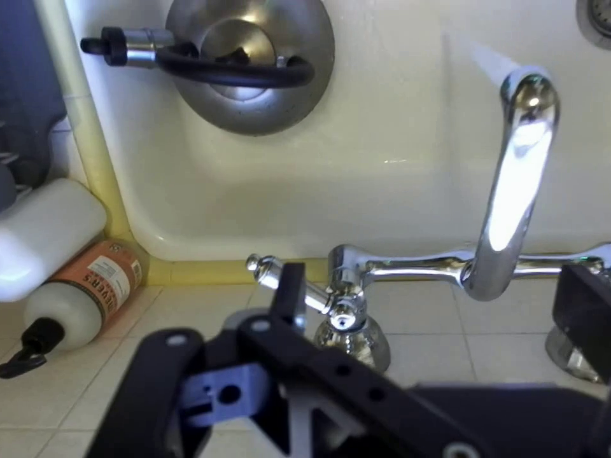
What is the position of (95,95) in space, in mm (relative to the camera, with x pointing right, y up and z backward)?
(-207, 132, -482)

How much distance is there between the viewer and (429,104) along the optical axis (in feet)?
1.943

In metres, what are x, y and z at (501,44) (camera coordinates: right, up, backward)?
(0.238, 0.224, -0.552)

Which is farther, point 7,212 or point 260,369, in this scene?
point 7,212

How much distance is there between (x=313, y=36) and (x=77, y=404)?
1.382 feet

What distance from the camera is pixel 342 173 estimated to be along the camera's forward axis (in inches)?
25.13

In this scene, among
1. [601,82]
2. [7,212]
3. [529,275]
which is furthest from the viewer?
[601,82]

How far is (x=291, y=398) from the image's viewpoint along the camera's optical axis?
3.77 inches

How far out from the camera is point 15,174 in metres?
0.460

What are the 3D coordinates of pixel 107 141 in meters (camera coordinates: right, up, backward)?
(-0.205, 0.091, -0.505)

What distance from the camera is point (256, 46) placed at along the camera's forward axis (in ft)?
1.512

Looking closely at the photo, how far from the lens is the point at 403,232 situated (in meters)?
0.542

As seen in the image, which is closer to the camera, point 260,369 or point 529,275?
point 260,369

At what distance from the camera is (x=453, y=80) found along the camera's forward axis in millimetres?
577

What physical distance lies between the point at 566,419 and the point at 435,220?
485mm

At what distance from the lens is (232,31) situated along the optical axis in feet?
1.517

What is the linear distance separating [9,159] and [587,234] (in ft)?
1.909

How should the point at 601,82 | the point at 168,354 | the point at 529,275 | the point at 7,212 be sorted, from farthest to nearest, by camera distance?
the point at 601,82, the point at 7,212, the point at 529,275, the point at 168,354

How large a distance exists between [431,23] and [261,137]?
259 millimetres

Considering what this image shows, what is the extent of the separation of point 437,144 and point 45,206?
1.489 feet

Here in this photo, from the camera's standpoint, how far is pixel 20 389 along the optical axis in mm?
421

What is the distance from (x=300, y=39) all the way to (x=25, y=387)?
417 mm

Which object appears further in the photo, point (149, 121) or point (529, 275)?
point (149, 121)
